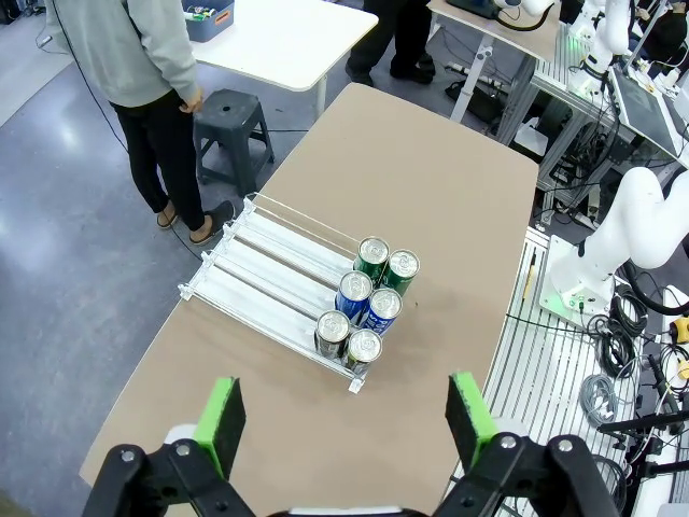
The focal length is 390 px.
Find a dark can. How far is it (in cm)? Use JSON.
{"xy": [355, 291], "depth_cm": 59.9}
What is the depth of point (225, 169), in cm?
196.2
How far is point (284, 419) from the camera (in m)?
0.627
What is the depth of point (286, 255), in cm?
76.5
